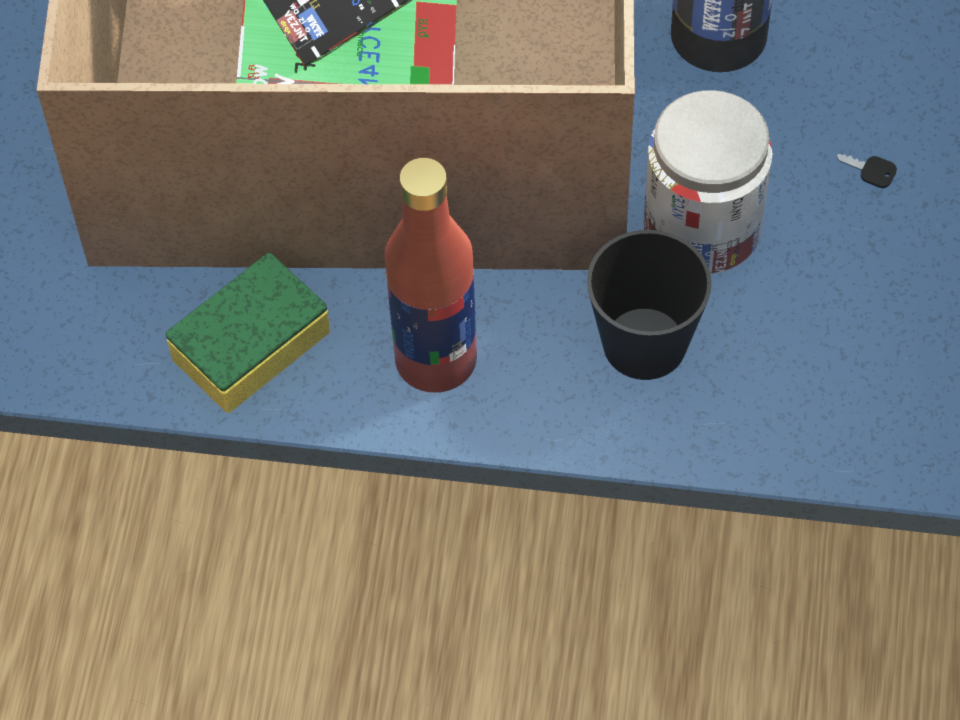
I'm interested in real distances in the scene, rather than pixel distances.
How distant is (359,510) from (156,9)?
2.498 ft

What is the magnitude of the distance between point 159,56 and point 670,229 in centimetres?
44.1

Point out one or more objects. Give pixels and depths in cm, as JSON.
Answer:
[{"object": "key", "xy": [872, 169], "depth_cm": 188.1}, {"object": "sponge", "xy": [248, 332], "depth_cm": 177.8}]

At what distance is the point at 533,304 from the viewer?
6.004 feet

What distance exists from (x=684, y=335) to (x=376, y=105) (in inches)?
10.66

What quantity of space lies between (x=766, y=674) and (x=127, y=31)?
958 millimetres

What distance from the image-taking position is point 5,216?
1879mm

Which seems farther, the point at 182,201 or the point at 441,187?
the point at 182,201

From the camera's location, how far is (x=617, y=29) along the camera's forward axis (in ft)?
6.105

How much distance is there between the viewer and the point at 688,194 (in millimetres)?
1753

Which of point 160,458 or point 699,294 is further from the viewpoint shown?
point 160,458

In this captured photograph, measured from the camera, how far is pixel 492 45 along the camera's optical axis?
1.947 meters

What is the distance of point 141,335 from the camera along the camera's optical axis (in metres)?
1.823

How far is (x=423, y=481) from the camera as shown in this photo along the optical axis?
259.9 centimetres

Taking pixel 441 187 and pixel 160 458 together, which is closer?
pixel 441 187

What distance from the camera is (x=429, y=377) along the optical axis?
1775 millimetres

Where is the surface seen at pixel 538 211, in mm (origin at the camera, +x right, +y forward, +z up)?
(42, 1778, 106)

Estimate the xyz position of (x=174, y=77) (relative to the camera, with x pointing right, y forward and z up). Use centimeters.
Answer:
(-23.8, 193.8, 22.0)
